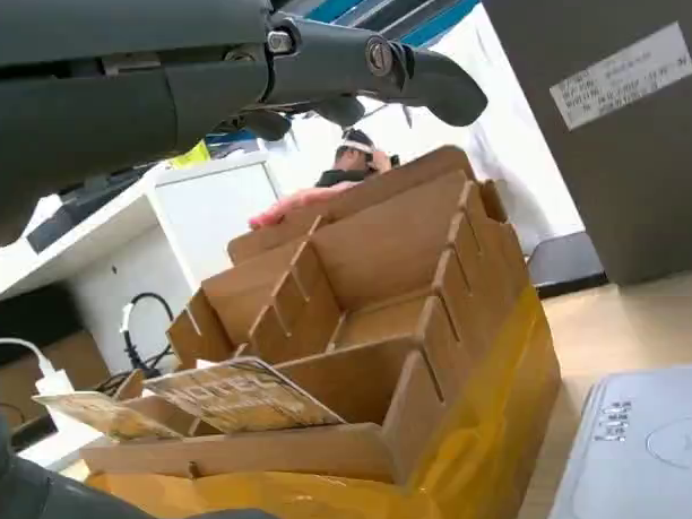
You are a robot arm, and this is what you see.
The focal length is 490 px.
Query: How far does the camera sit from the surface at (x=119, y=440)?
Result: 0.219 m
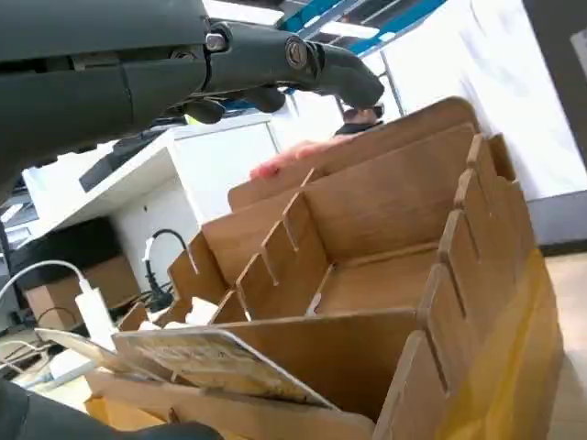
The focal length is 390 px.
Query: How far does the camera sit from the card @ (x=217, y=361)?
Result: 0.106 m
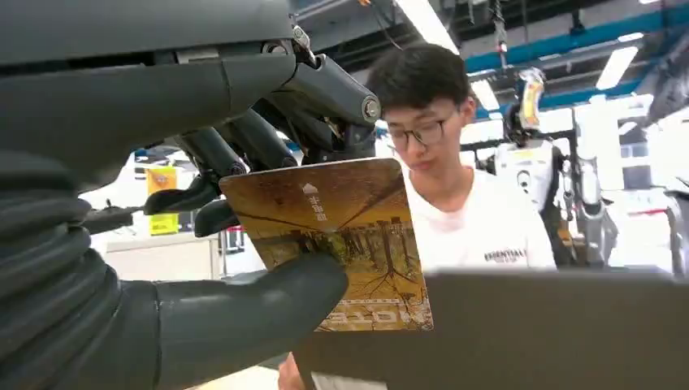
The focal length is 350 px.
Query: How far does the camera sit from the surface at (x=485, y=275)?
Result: 0.189 m
